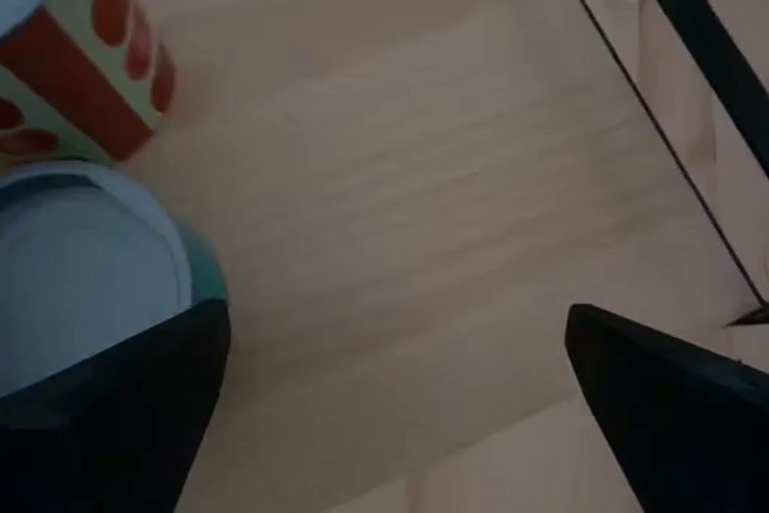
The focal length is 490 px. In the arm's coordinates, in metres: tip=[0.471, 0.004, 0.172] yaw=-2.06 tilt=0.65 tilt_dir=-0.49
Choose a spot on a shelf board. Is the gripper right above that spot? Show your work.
Shelf board: at (405, 195)
Spot straight below the gripper: (400, 344)
Error right in the picture: about 0.002 m
Error up in the picture: about 0.044 m
Picture right, in the arm's axes = (cos(yaw), sin(yaw)) = (cos(-2.06), sin(-2.06)) = (-0.470, -0.883)
Picture up, in the arm's axes = (-sin(yaw), cos(yaw)) = (0.883, -0.470)
Move = error right * picture right + error up * picture up = 0.002 * (-0.470, -0.883) + 0.044 * (0.883, -0.470) = (0.038, -0.022) m
Target = tip + move = (0.471, 0.004) + (0.038, -0.022) = (0.509, -0.018) m
Length of the move = sqrt(0.038^2 + (-0.022)^2) = 0.044 m
Lined up (within 0.02 m)? 0.044 >= 0.02, so no
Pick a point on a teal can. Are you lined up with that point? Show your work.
Teal can: at (28, 301)
Spot straight below the gripper: (400, 344)
Error right in the picture: about -0.086 m
Error up in the picture: about 0.006 m
Picture right, in the arm's axes = (cos(yaw), sin(yaw)) = (cos(-2.06), sin(-2.06)) = (-0.470, -0.883)
Picture up, in the arm's axes = (-sin(yaw), cos(yaw)) = (0.883, -0.470)
Move = error right * picture right + error up * picture up = -0.086 * (-0.470, -0.883) + 0.006 * (0.883, -0.470) = (0.046, 0.073) m
Target = tip + move = (0.471, 0.004) + (0.046, 0.073) = (0.517, 0.077) m
Length of the move = sqrt(0.046^2 + 0.073^2) = 0.086 m
Lined up (within 0.02 m)? 0.086 >= 0.02, so no
